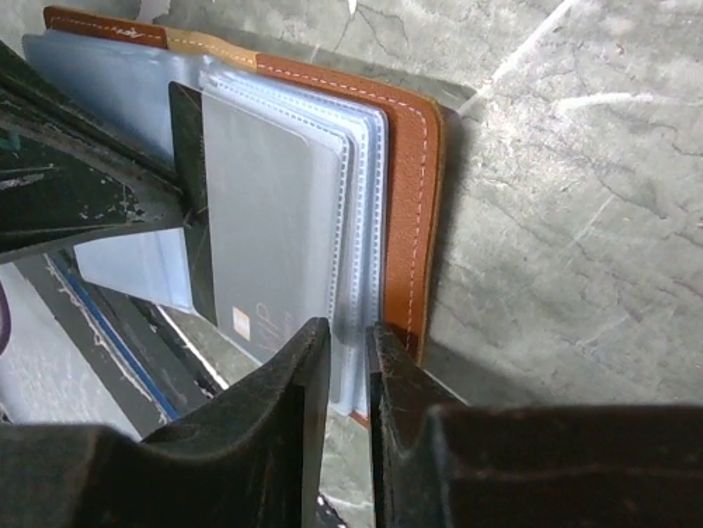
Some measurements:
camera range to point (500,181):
115 millimetres
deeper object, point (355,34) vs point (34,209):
point (34,209)
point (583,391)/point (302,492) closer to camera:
point (302,492)
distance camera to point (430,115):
114 millimetres
